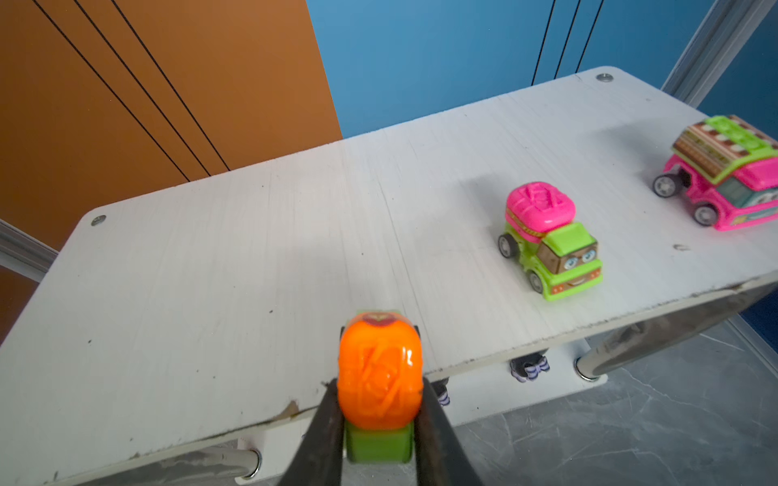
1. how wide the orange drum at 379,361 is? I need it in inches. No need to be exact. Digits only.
1
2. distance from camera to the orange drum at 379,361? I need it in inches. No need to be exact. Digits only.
3
